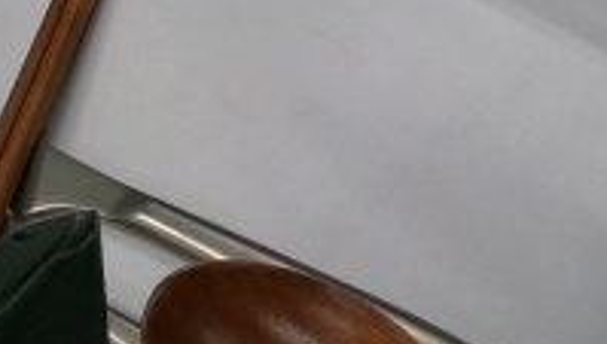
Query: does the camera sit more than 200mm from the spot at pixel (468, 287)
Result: no
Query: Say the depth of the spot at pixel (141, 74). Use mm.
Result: It's about 214mm away.
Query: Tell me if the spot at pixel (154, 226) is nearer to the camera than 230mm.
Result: yes
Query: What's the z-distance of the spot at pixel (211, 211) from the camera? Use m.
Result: Estimated at 0.175m.
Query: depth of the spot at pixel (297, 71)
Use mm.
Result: Roughly 202mm from the viewpoint.
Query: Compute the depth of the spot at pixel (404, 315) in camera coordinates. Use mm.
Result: I'd say 144mm.
